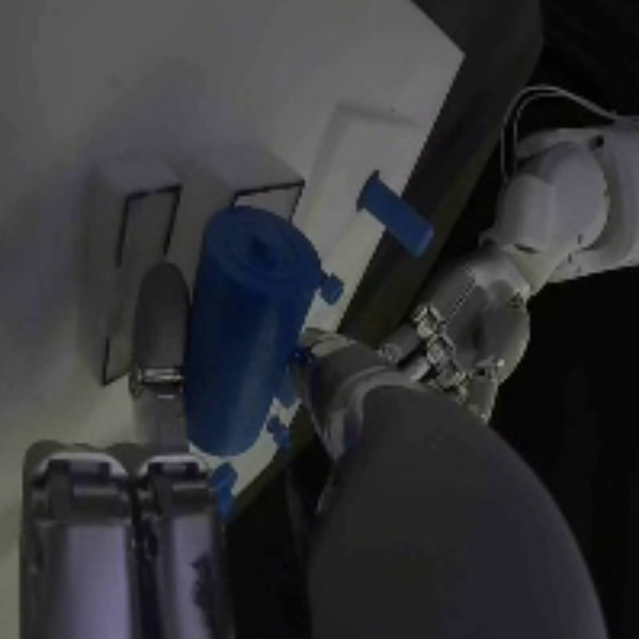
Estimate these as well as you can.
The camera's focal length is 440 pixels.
1. What is the range offset of pixel (x=284, y=203) behind pixel (x=85, y=88)? Reply in plain English.
That's about 6.7 cm.
2. Pixel (x=239, y=56) or pixel (x=444, y=24), farther from camera? Reply in plain English.
Pixel (x=444, y=24).
3. farther from camera: pixel (x=133, y=11) or pixel (x=512, y=75)? Reply in plain English.
Pixel (x=512, y=75), it's more distant.
4. Depth of pixel (x=24, y=149) from the viewer? Reply in plain English.
The camera is 7.7 cm from pixel (x=24, y=149).
5. how far is it pixel (x=284, y=203) to pixel (x=133, y=11)
Reply in plain English.
They're about 7.6 cm apart.
